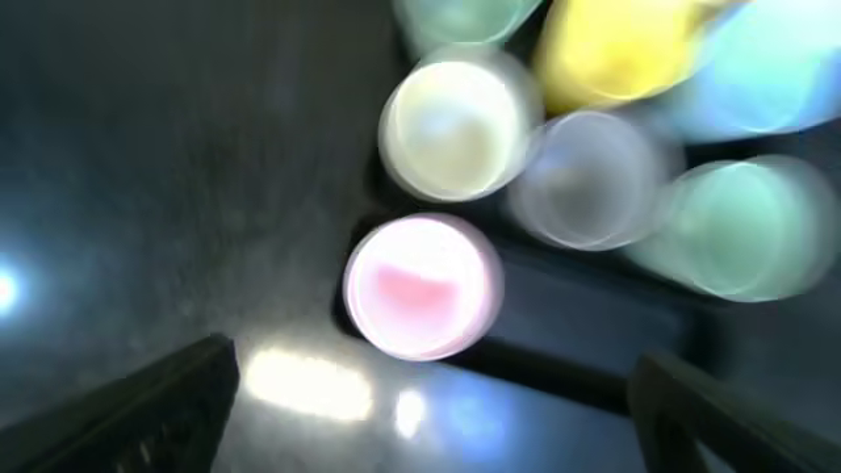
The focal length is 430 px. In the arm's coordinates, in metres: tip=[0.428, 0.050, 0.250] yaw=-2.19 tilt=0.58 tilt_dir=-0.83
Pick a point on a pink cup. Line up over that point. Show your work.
Pink cup: pixel (421, 285)
Where the gripper would land: (392, 323)
Gap right in the picture ≈ 0.016 m
Gap up in the picture ≈ 0.022 m
Picture right, in the arm's axes = (cos(yaw), sin(yaw)) = (cos(-2.19), sin(-2.19)) = (-0.580, -0.814)
Picture up, in the arm's axes = (-sin(yaw), cos(yaw)) = (0.814, -0.580)
Move = gap right * picture right + gap up * picture up = 0.016 * (-0.580, -0.814) + 0.022 * (0.814, -0.580) = (0.009, -0.026) m
Target = tip + move = (0.428, 0.050) + (0.009, -0.026) = (0.437, 0.024) m
Distance to move = sqrt(0.009^2 + (-0.026)^2) = 0.028 m
Lined up before the move (within 0.02 m)? 0.028 >= 0.02, so no
